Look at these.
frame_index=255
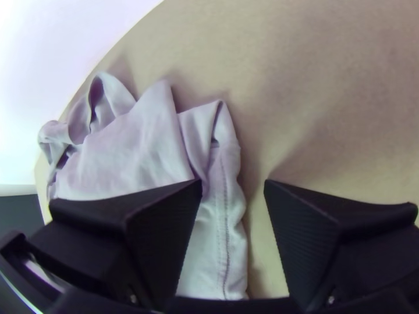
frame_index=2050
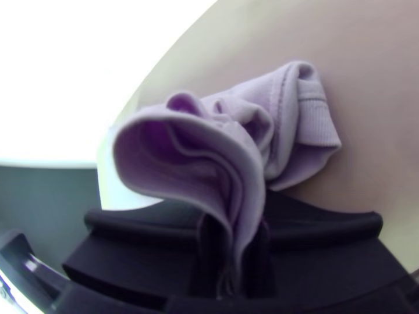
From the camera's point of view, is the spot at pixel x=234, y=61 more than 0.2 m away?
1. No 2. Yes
1. No
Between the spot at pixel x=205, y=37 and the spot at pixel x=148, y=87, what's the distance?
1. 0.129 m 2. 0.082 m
1. 0.129 m
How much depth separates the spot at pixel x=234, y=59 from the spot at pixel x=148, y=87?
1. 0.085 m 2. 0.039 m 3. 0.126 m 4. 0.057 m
3. 0.126 m
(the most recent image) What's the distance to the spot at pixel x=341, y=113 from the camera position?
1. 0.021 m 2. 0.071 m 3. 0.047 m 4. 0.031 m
2. 0.071 m
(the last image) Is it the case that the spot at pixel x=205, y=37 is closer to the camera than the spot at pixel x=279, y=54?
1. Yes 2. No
2. No
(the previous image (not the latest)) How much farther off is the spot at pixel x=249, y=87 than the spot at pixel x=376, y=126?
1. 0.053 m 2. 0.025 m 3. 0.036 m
3. 0.036 m
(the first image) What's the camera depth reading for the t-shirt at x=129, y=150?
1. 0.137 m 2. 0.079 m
1. 0.137 m
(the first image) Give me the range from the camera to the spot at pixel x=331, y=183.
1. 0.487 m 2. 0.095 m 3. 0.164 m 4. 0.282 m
2. 0.095 m
